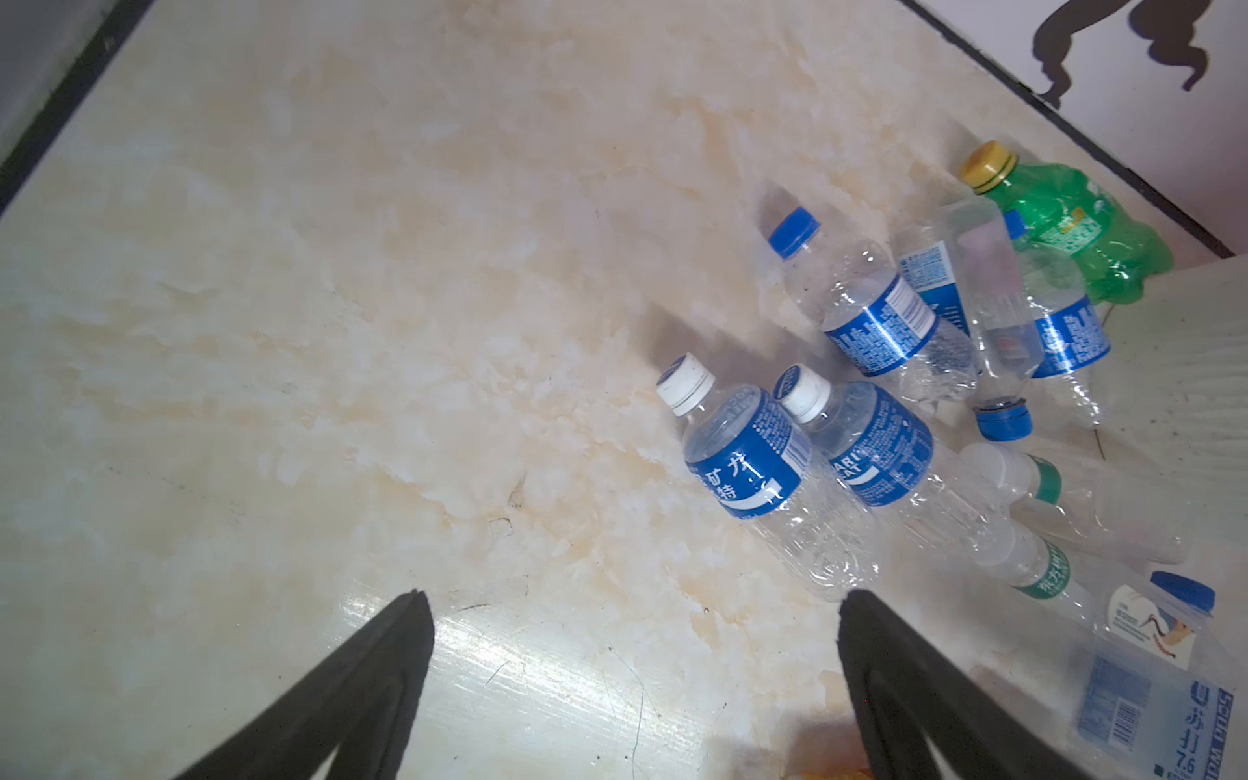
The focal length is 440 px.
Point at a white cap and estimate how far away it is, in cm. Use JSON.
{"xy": [686, 380], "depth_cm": 24.6}
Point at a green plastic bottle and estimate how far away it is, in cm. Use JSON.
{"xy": [1076, 220], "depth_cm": 31.5}
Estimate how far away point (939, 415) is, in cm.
34.2
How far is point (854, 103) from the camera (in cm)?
34.3
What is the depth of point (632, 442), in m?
0.284
